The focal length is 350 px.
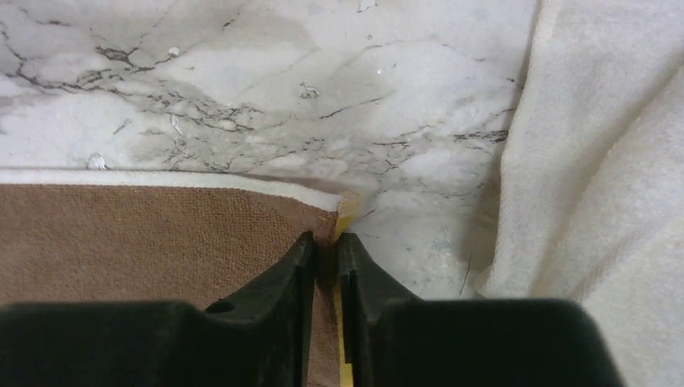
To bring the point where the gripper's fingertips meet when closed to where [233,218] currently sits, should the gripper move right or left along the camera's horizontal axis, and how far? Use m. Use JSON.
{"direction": "left", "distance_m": 0.042}

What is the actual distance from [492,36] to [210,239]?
0.472 feet

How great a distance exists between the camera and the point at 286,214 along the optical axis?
15.0 cm

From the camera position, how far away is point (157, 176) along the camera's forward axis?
0.494 ft

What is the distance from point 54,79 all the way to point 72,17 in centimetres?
2.7

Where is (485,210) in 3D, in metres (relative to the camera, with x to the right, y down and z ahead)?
(0.060, 0.006, 0.147)

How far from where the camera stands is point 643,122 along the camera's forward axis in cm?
12.3

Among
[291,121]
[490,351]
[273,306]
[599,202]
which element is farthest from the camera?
[291,121]

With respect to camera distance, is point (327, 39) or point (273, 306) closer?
point (273, 306)

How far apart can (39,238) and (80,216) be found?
0.076 ft

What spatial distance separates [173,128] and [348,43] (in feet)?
0.265

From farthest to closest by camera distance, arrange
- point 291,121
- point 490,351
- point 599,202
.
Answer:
point 291,121 → point 599,202 → point 490,351

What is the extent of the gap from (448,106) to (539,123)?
3.5cm

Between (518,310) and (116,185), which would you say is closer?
(518,310)

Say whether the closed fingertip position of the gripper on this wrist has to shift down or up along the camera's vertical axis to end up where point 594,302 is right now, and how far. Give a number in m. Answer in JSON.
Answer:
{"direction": "down", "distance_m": 0.019}

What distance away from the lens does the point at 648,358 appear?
12.2 cm

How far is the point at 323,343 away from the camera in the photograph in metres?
0.157

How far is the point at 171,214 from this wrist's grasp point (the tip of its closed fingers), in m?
0.070

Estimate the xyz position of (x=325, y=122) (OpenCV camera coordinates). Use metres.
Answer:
(-0.008, -0.030, 0.143)

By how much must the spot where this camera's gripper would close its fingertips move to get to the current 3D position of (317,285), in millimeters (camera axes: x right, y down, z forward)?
(-5, 21, 2)

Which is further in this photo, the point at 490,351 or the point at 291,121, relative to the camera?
the point at 291,121

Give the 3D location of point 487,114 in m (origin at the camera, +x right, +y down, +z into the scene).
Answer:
(0.057, -0.033, 0.140)

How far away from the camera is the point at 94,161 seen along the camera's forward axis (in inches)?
5.93

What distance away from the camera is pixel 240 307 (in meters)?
0.072

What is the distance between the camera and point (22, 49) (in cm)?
14.3

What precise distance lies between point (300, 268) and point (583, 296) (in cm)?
9.1

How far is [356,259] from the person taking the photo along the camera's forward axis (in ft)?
0.353
